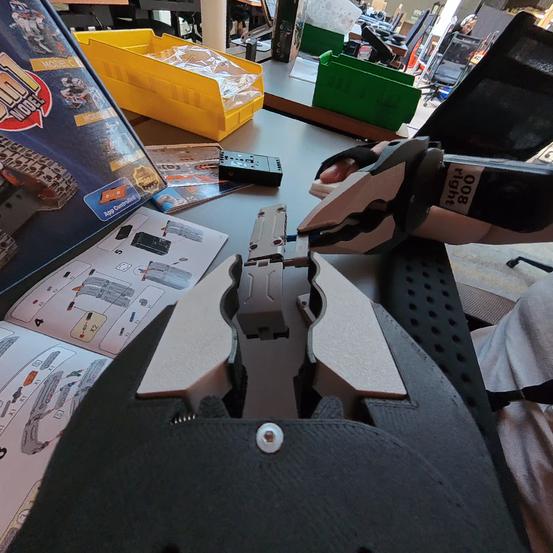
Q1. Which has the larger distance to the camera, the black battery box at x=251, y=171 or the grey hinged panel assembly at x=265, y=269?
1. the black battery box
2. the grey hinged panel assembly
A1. 1

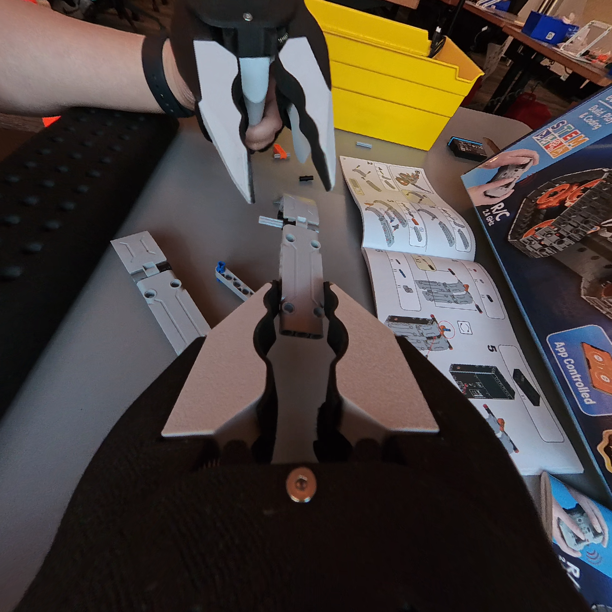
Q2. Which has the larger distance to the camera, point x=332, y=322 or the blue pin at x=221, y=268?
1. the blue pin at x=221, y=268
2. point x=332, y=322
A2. 1

